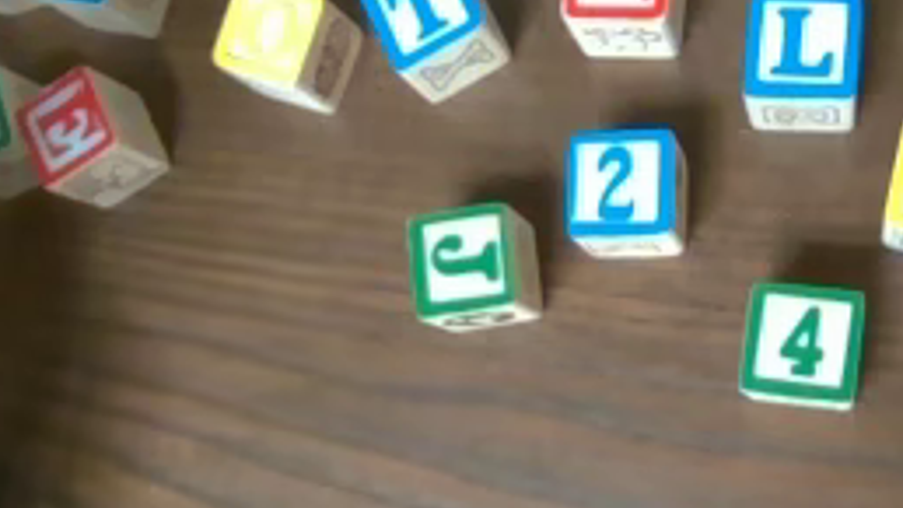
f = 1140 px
Find the true width of the green block near 796,369. Roughly is fine.

~29 mm

For my lab report, what is the width of the cube near 477,289? Roughly is fine.

~37 mm

How far into the scene is the green block near 796,369, counting from the camera? Roughly is fine.

~301 mm

